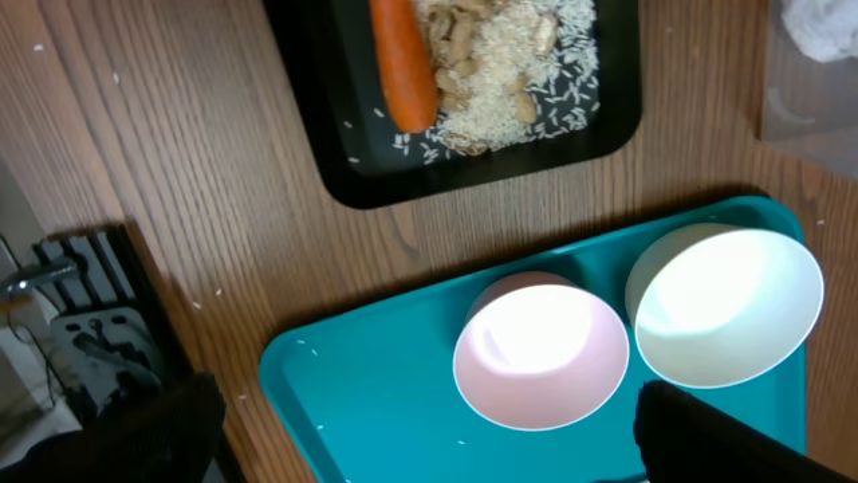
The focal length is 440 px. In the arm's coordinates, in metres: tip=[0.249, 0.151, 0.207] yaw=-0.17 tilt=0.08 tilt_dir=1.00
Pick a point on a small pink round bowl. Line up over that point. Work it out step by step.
Small pink round bowl: pixel (540, 357)
Spot straight below the gripper: (420, 176)
Offset right in the picture ≈ 0.095 m
Offset up in the picture ≈ -0.146 m
Picture right, in the arm's axes = (cos(yaw), sin(yaw)) = (cos(-0.17), sin(-0.17)) = (0.986, -0.169)
Picture up, in the arm's axes = (-sin(yaw), cos(yaw)) = (0.169, 0.986)
Move = offset right × picture right + offset up × picture up = 0.095 × (0.986, -0.169) + (-0.146) × (0.169, 0.986) = (0.069, -0.160) m
New position = tip + move = (0.249, 0.151) + (0.069, -0.160) = (0.318, -0.009) m
Distance to move = √(0.069² + (-0.160)²) = 0.174 m
Lined up to begin with (within 0.02 m)? 0.174 ≥ 0.02, so no
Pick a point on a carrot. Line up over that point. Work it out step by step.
Carrot: pixel (400, 48)
Spot straight below the gripper: (420, 176)
Offset right in the picture ≈ -0.011 m
Offset up in the picture ≈ 0.075 m
Picture right, in the arm's axes = (cos(yaw), sin(yaw)) = (cos(-0.17), sin(-0.17)) = (0.986, -0.169)
Picture up, in the arm's axes = (-sin(yaw), cos(yaw)) = (0.169, 0.986)
Move = offset right × picture right + offset up × picture up = -0.011 × (0.986, -0.169) + 0.075 × (0.169, 0.986) = (0.002, 0.076) m
New position = tip + move = (0.249, 0.151) + (0.002, 0.076) = (0.251, 0.227) m
Distance to move = √(0.002² + 0.076²) = 0.076 m
Lined up to begin with (within 0.02 m)? 0.076 ≥ 0.02, so no
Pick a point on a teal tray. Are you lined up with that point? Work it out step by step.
Teal tray: pixel (355, 370)
Spot straight below the gripper: (420, 176)
Offset right in the picture ≈ -0.052 m
Offset up in the picture ≈ -0.163 m
Picture right, in the arm's axes = (cos(yaw), sin(yaw)) = (cos(-0.17), sin(-0.17)) = (0.986, -0.169)
Picture up, in the arm's axes = (-sin(yaw), cos(yaw)) = (0.169, 0.986)
Move = offset right × picture right + offset up × picture up = -0.052 × (0.986, -0.169) + (-0.163) × (0.169, 0.986) = (-0.079, -0.152) m
New position = tip + move = (0.249, 0.151) + (-0.079, -0.152) = (0.170, -0.001) m
Distance to move = √((-0.079)² + (-0.152)²) = 0.171 m
Lined up (within 0.02 m)? 0.171 ≥ 0.02, so no
